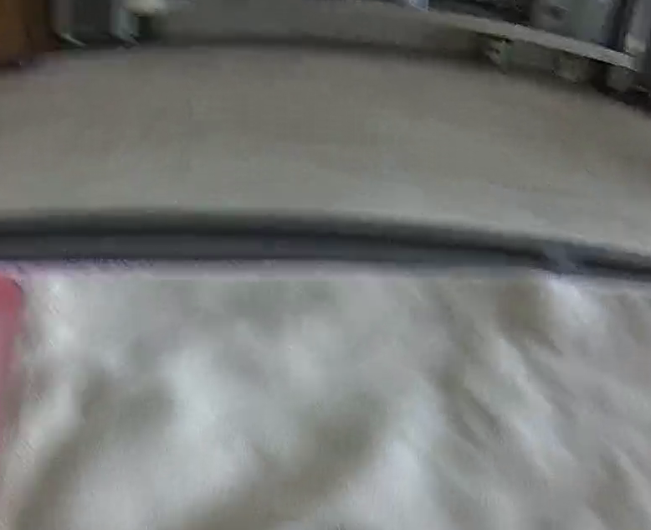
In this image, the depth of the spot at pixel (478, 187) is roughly 1.24 meters.
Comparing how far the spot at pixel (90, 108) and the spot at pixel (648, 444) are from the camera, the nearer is the spot at pixel (648, 444).
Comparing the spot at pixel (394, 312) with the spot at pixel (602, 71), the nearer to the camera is the spot at pixel (394, 312).
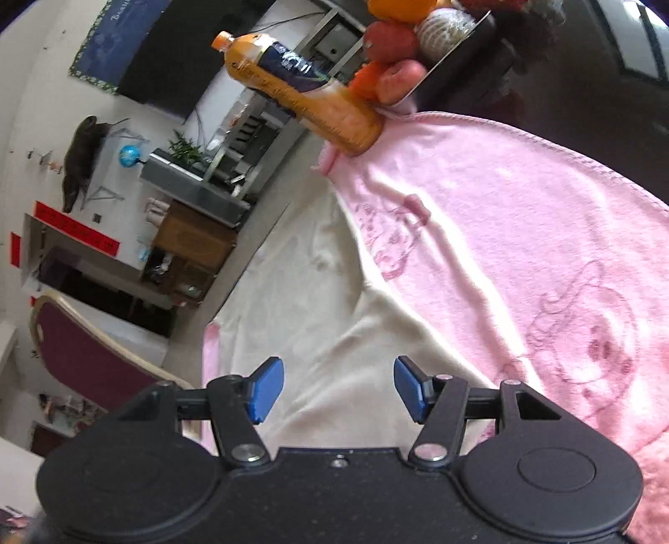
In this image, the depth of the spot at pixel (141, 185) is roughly 2.12 meters.
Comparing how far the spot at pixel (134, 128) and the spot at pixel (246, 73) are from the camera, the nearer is the spot at pixel (246, 73).
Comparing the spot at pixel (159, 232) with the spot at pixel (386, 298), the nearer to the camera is the spot at pixel (386, 298).
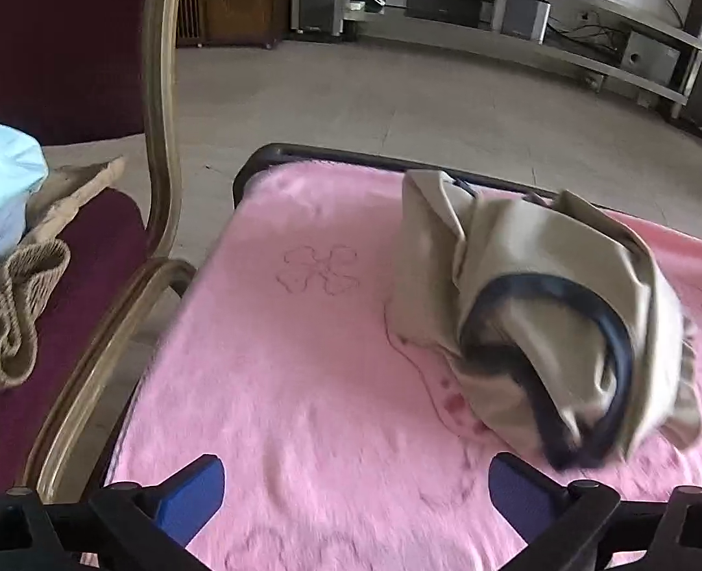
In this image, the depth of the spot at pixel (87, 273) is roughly 0.33 meters.
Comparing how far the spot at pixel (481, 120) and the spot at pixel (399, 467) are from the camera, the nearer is the spot at pixel (399, 467).
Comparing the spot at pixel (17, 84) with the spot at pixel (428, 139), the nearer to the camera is the spot at pixel (17, 84).
